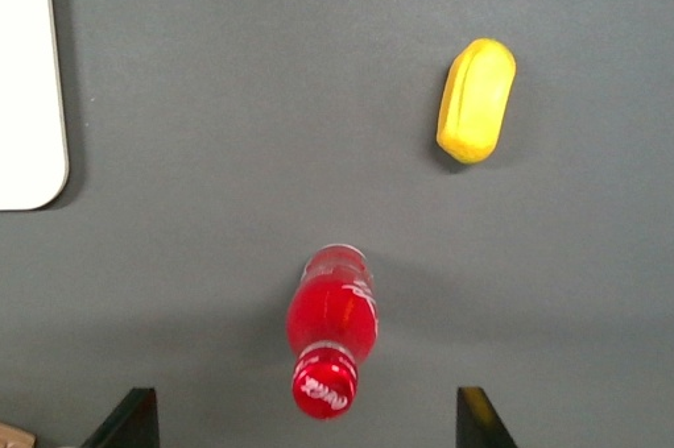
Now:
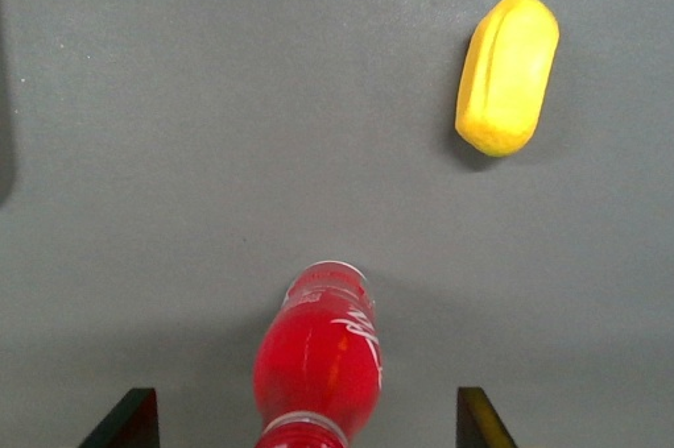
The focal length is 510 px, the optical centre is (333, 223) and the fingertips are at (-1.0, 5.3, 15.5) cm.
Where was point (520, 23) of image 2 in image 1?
[484, 62]
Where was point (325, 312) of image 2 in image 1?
[336, 281]
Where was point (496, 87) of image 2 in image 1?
[466, 112]
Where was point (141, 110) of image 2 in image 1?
[187, 123]
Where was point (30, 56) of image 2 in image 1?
[99, 80]
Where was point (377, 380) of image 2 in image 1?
[375, 328]
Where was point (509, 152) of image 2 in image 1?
[477, 160]
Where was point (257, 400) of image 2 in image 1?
[292, 340]
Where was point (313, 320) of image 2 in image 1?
[328, 286]
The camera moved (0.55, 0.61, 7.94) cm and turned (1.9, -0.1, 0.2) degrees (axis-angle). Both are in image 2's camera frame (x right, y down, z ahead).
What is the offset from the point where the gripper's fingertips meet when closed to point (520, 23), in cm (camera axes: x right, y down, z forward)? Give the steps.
Match in image 1: (484, 62)
Lens distortion: small
Corrected for the turn = (484, 62) rotated by (-1.9, 0.1, -0.2) degrees = (483, 80)
Shift in y = 80 - 23 = 57 px
Pixels from centre = 80 - 223 = -143 px
Depth = (focal length · move down - pixels from centre · move ahead) / shift = (510 · 0.61 - (-143) · 7.94) / 57 = (311.1 - (-1135.42)) / 57 = 1446.52 / 57 = 25.4 cm
Right of the camera ≈ 9.4 cm
Down from the camera ≈ -10.1 cm
From the fingertips = (right, down, depth) - fingertips = (9.4, -10.1, 25.4) - (-1.0, 5.3, 15.5) = (10.4, -15.4, 9.9) cm
Between the fingers? no
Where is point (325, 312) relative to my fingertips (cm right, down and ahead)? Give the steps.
Match in image 1: (336, 281)
Lens distortion: small
Corrected for the turn = (336, 281) rotated by (-1.9, 0.1, -0.2) degrees = (337, 298)
Shift in y = 298 - 312 = -14 px
Pixels from centre = 298 - 223 = 75 px
Depth = (focal length · move down - pixels from centre · move ahead) / shift = (510 · 0.61 - 75 · 7.94) / (-14) = (311.1 - 595.5) / (-14) = -284.4 / (-14) = 20.3 cm
Right of the camera = (x - centre x) · depth / focal length = (325 - 333) · 20.3 / 510 = -0.3 cm
Down from the camera = (y - centre y) · depth / focal length = (312 - 223) · 20.3 / 510 = 3.5 cm
From the fingertips = (right, down, depth) - fingertips = (-0.3, 3.5, 20.3) - (-1.0, 5.3, 15.5) = (0.7, -1.8, 4.8) cm
Between the fingers? no
